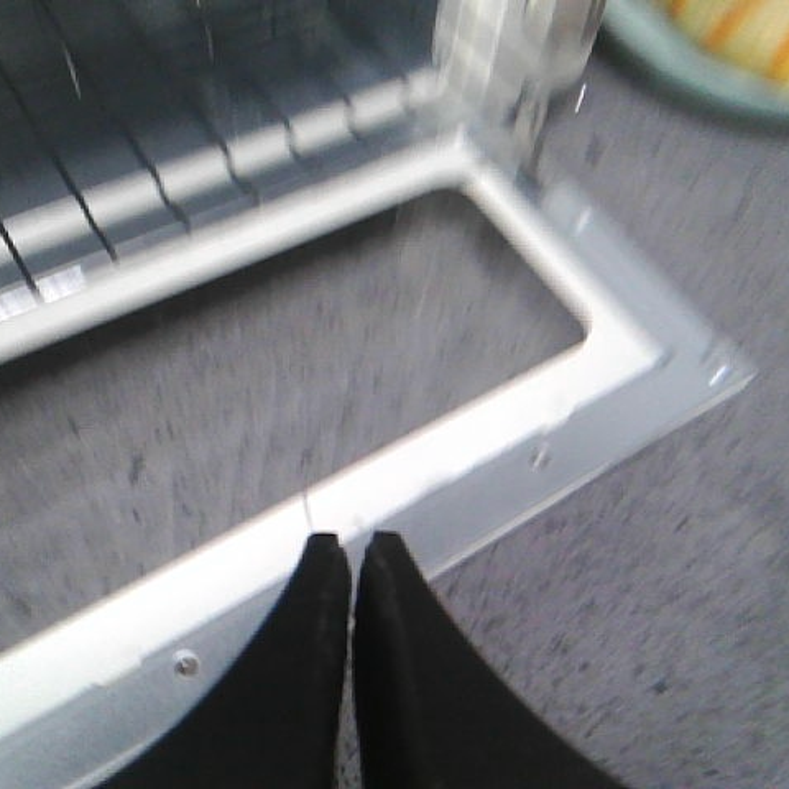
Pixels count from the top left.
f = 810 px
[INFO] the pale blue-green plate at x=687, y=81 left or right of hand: right
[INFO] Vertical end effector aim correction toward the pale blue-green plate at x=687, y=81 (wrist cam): up
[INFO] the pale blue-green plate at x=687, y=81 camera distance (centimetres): 41.4
